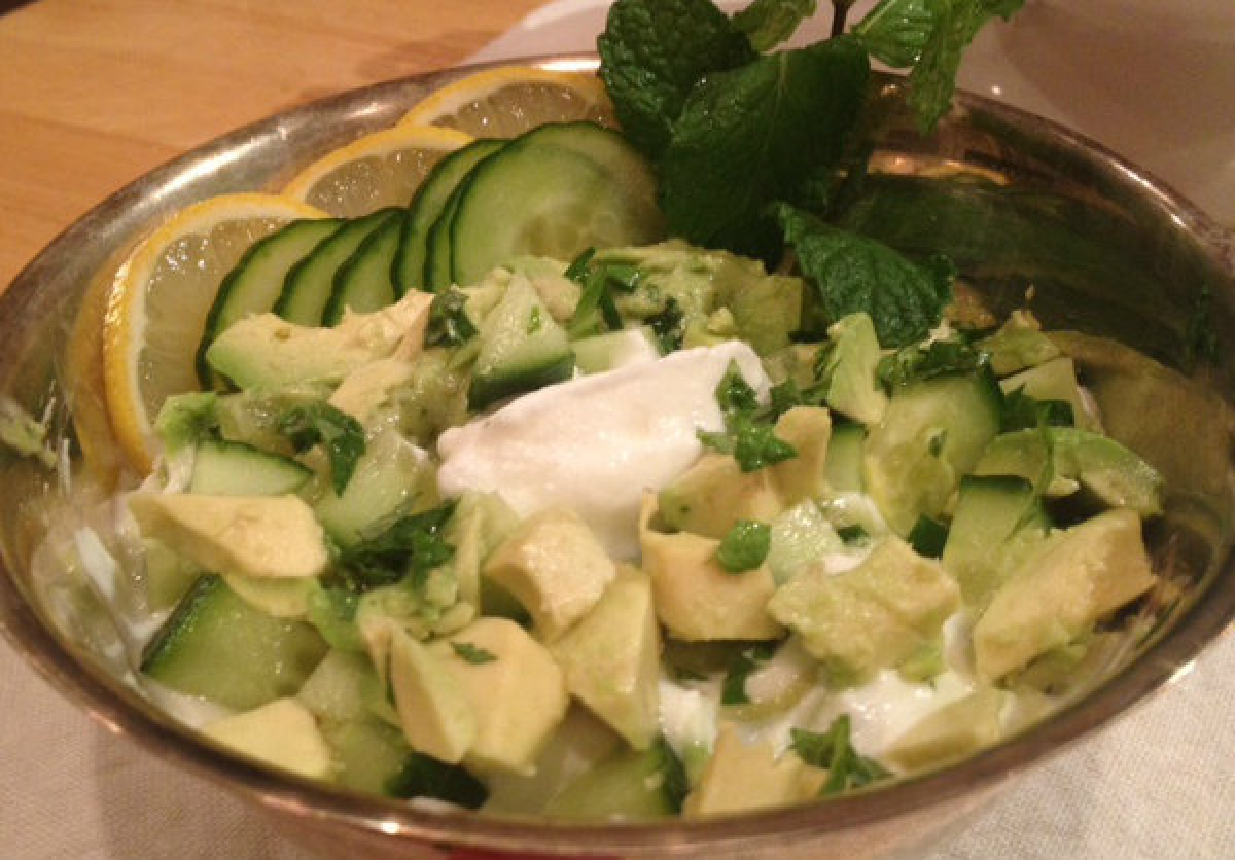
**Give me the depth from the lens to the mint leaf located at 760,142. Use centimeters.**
Around 36.4 cm

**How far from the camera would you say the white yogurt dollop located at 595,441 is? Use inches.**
Around 12.2 in

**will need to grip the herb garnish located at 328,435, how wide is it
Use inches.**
Around 0.3 in

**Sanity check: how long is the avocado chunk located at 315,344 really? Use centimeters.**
Around 3.9 cm

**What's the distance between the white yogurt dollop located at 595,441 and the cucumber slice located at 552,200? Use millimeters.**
Around 78 mm

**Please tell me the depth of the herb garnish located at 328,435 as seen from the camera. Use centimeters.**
Around 31.4 cm

